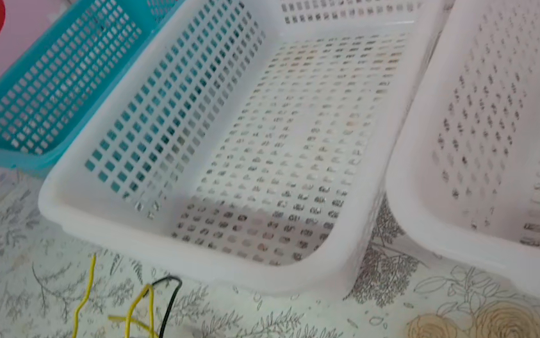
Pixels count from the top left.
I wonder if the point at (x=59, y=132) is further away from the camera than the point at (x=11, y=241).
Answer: yes
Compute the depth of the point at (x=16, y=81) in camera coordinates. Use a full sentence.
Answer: The estimated depth of the point at (x=16, y=81) from the camera is 551 mm.
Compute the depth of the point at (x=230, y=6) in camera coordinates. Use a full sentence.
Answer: The camera is separated from the point at (x=230, y=6) by 467 mm.
